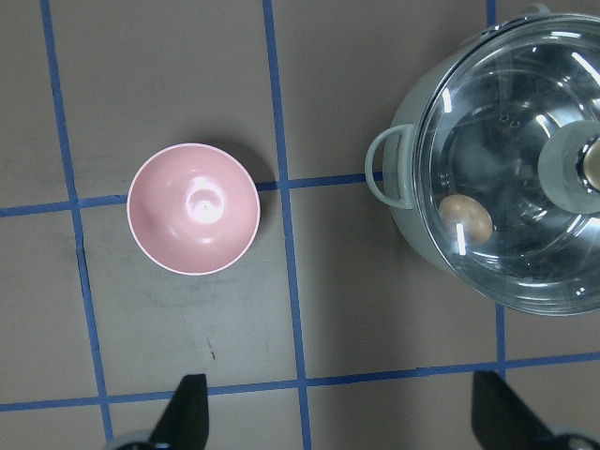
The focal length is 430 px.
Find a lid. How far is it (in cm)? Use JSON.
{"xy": [507, 180], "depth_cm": 45.2}
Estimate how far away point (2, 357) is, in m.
0.517
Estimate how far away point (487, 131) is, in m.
0.446
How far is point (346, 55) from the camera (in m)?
0.476
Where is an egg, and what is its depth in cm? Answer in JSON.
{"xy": [459, 208], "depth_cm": 42.2}
